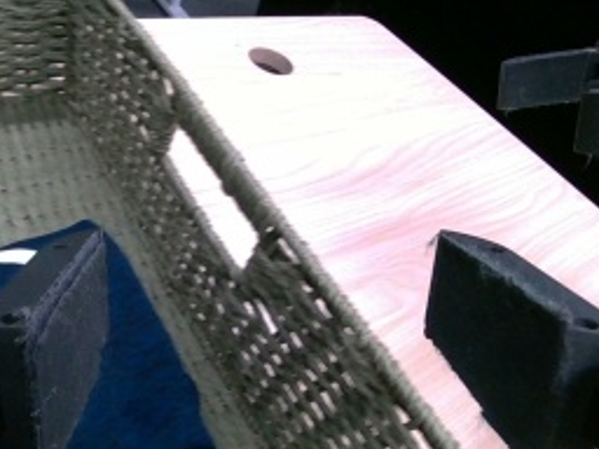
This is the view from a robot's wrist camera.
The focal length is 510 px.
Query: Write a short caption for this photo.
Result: Woven basket with blue fabric on a table
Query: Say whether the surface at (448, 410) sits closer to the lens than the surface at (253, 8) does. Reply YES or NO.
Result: YES
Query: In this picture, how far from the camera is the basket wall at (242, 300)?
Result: Along the camera's viewing axis, the basket wall at (242, 300) is 9.2 inches out.
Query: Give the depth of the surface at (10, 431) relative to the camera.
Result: Seen from the camera, the surface at (10, 431) lies at a depth of 2.5 inches.
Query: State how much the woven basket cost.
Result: Can't tell from the photo
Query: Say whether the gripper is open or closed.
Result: Open
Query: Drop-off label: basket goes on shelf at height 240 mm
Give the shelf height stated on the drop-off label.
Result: 240 mm
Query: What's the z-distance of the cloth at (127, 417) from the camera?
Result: From where the picture was taken, the cloth at (127, 417) is about 7.6 inches away.
